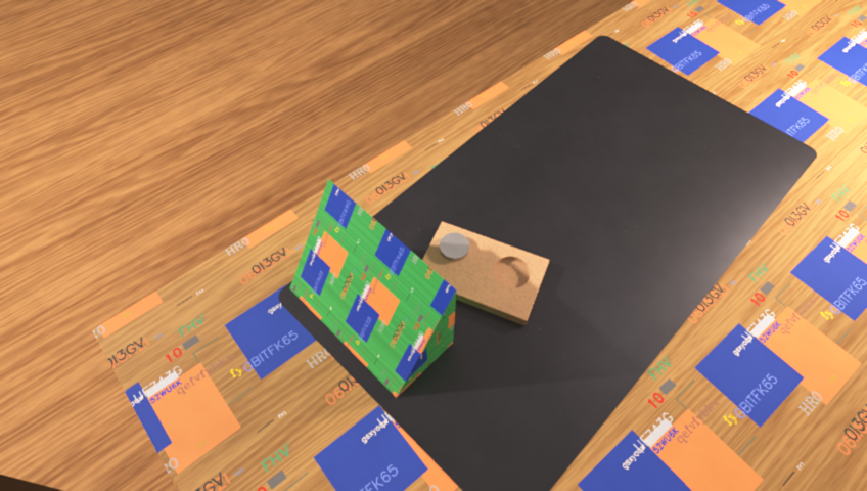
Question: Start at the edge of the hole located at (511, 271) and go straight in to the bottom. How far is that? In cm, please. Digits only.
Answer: 0.7

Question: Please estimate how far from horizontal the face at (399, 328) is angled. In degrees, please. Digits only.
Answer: 56

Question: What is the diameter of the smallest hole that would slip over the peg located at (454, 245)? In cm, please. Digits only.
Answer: 3.0

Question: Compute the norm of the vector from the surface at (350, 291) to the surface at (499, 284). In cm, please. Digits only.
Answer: 14.6

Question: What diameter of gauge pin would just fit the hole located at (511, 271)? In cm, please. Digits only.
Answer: 3.7

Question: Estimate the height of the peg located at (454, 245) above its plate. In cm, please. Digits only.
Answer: 0.6

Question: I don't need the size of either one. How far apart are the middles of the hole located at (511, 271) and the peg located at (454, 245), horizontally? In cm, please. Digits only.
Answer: 6.3

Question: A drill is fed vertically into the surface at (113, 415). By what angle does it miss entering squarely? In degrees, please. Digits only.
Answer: 0

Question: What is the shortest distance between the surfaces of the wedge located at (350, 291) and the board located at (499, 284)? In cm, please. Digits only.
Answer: 1.8

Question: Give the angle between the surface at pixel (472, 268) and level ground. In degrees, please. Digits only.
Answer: 0

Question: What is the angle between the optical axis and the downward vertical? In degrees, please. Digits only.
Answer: 32

